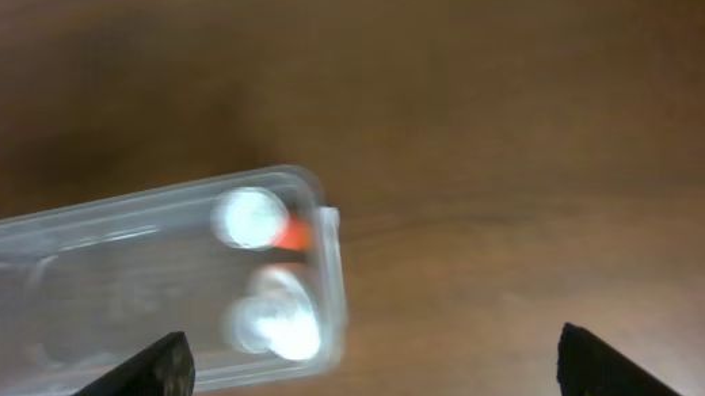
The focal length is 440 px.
The distance between the lens and the spot at (x=168, y=137) is 41.7 cm.
The estimated depth of the spot at (x=56, y=365) from the camera is 40.0 cm.
distance from the spot at (x=95, y=299) to the spot at (x=201, y=163) is roughly 15.7 cm
The camera sees the spot at (x=566, y=181) at a depth of 35.8 cm.
The segment joining the spot at (x=528, y=380) and the spot at (x=56, y=365) has a length of 41.0 cm.
The distance from the camera to the spot at (x=503, y=206) comes out to 36.3 cm.
